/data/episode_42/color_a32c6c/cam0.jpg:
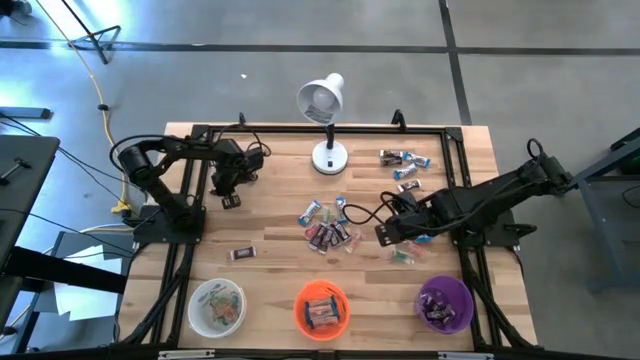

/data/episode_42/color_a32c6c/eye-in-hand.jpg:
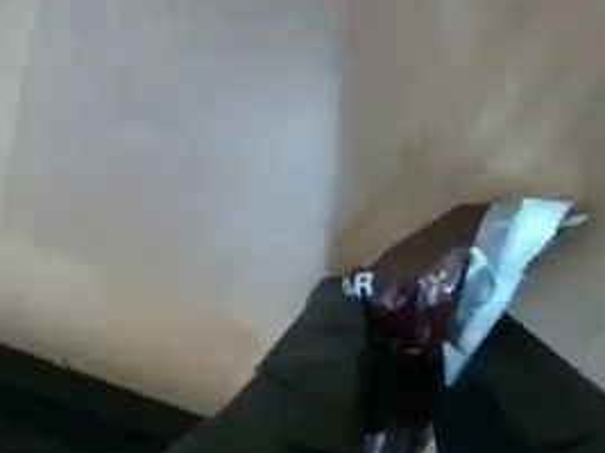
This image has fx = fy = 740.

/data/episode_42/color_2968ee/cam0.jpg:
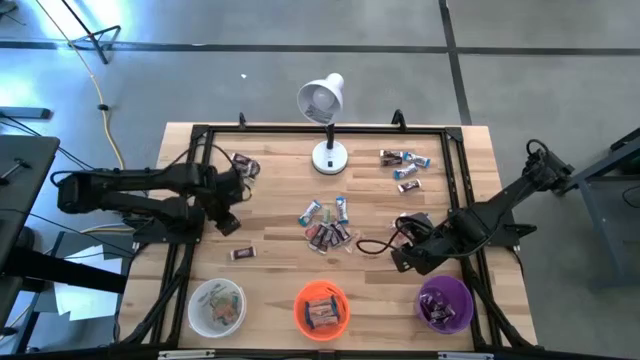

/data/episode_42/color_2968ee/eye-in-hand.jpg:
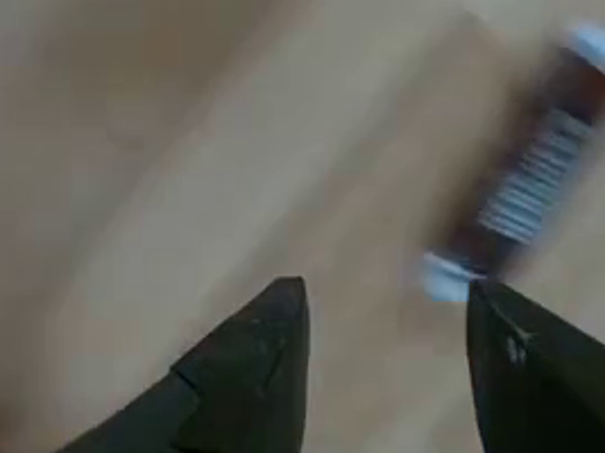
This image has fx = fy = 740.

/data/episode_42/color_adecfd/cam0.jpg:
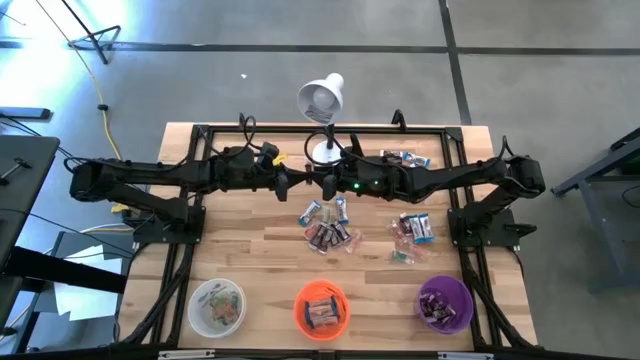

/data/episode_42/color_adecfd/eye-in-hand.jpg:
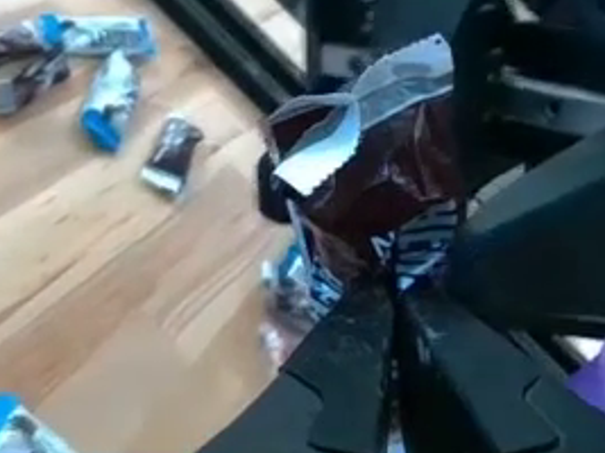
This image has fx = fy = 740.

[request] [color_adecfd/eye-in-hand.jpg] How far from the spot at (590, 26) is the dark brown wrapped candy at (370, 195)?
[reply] 10 cm
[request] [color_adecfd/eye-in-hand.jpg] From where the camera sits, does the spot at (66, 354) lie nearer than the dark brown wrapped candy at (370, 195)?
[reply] no
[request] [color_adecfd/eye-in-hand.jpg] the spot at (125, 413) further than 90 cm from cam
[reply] no
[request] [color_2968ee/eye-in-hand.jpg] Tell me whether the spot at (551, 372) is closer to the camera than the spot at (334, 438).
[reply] yes
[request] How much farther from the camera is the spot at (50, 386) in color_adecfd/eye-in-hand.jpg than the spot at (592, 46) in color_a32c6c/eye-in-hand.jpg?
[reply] 30 cm
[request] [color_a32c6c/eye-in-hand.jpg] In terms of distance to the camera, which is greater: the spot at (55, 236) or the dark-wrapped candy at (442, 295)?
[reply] the spot at (55, 236)
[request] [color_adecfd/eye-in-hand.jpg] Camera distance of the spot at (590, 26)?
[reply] 17 cm
